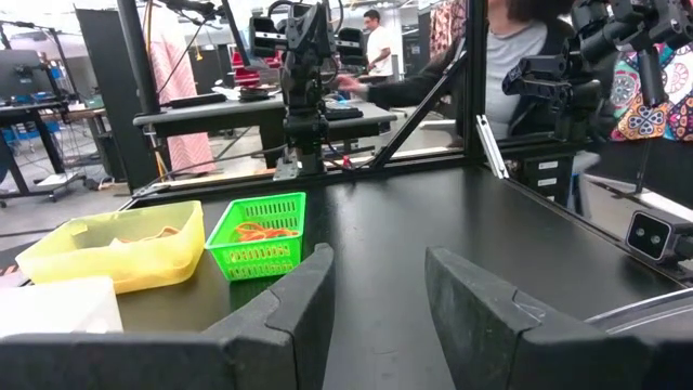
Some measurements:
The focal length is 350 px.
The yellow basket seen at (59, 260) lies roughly 44.7 centimeters from the fingertips.
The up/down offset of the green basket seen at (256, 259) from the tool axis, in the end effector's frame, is 15.2 centimeters down.
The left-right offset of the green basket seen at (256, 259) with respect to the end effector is 12.1 centimeters to the left.
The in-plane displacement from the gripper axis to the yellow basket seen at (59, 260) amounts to 34.2 centimeters to the left and 14.6 centimeters down.
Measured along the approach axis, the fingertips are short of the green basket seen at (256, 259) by 26.5 centimeters.
